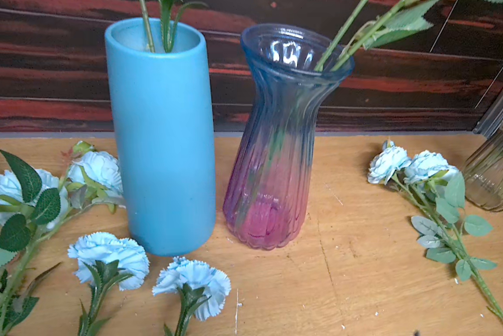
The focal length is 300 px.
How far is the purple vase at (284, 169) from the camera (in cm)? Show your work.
True size ≈ 22.5 cm
Endpoints: (277, 247), (299, 28)
Size in the image = √((299 - 277)² + (247 - 28)²) = 220 px
Depth = focal length · true size / size in the image = 300 · 22.5 / 220 = 30.7 cm
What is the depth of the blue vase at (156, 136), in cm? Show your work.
True size ≈ 8.1 cm
Endpoints: (116, 140), (213, 131)
Size in the image = √((213 - 116)² + (140 - 131)²) = 97 px
Depth = focal length · true size / size in the image = 300 · 8.1 / 97 = 25.1 cm
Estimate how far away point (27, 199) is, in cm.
27.5
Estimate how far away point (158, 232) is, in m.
0.307
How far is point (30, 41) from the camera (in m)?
0.364
